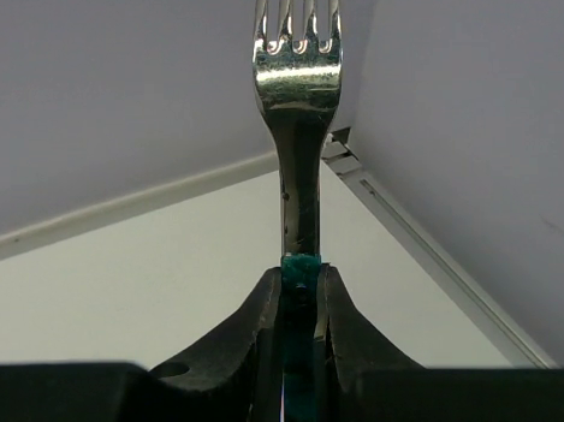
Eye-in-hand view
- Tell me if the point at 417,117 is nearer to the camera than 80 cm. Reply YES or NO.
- YES
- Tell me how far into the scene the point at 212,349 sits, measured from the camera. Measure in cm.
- Approx. 8.6 cm
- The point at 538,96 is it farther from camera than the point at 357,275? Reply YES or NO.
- NO
